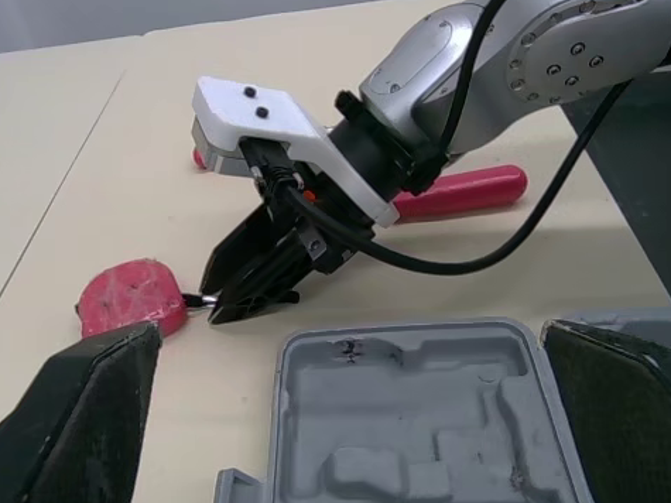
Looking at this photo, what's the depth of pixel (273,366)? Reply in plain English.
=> Measured from the camera, pixel (273,366) is 280mm away.
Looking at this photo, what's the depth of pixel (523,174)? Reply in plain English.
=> Measured from the camera, pixel (523,174) is 341mm away.
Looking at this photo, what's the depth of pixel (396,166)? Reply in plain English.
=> Measured from the camera, pixel (396,166) is 261mm away.
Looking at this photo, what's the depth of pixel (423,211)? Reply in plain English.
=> Measured from the camera, pixel (423,211) is 346mm away.
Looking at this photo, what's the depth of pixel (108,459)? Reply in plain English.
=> Measured from the camera, pixel (108,459) is 71mm away.
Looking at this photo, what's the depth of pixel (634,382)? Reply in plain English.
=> Measured from the camera, pixel (634,382) is 75mm away.
